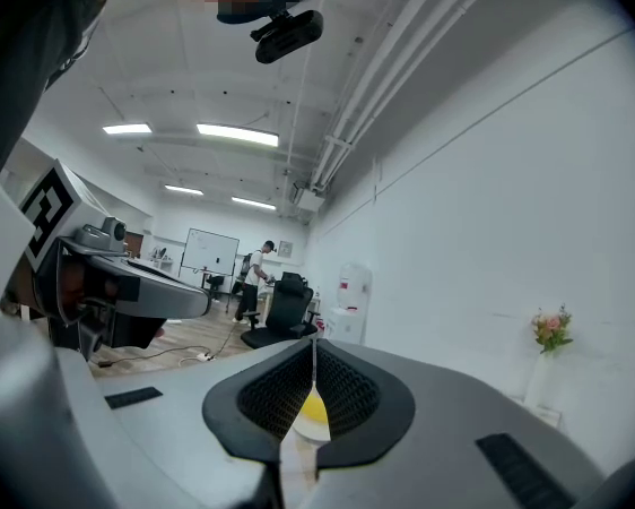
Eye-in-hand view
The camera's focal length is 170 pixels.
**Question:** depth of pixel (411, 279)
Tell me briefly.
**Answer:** Relative to the camera, pixel (411, 279) sits at a depth of 1.10 m.

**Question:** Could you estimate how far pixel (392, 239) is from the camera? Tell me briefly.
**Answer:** The range from the camera to pixel (392, 239) is 1.41 m.

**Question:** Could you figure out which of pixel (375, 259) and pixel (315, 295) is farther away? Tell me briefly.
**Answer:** Comparing pixel (315, 295) and pixel (375, 259), the more distant object is pixel (315, 295).

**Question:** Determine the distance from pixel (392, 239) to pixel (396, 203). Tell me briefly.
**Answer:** The estimated distance from pixel (396, 203) to pixel (392, 239) is 0.34 m.

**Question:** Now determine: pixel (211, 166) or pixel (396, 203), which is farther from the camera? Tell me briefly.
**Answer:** Of pixel (211, 166) and pixel (396, 203), the more distant from the viewpoint is pixel (211, 166).

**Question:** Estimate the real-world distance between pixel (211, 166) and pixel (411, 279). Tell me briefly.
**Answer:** From pixel (211, 166) to pixel (411, 279) it is 4.99 m.

